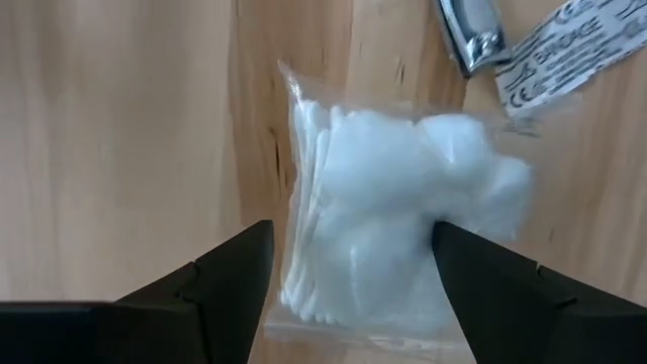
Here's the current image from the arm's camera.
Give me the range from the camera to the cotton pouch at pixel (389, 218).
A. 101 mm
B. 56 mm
A.
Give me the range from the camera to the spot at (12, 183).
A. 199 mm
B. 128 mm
B.
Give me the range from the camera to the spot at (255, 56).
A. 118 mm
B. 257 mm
A.
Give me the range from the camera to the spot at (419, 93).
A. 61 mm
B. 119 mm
B.
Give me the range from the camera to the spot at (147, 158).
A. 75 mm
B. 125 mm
B.
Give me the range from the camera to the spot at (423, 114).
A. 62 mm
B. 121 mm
B.
